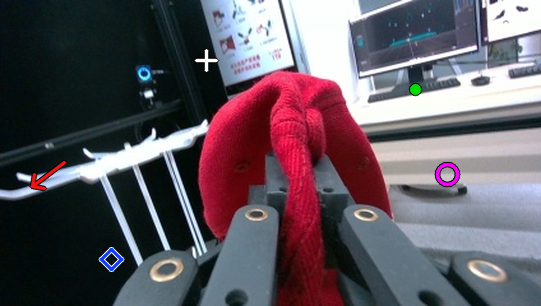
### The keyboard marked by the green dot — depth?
1.50 m

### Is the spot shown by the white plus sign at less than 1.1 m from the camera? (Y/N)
N

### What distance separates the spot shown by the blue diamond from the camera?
1.24 m

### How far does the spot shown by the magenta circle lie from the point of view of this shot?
1.29 m

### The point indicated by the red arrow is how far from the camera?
1.03 m

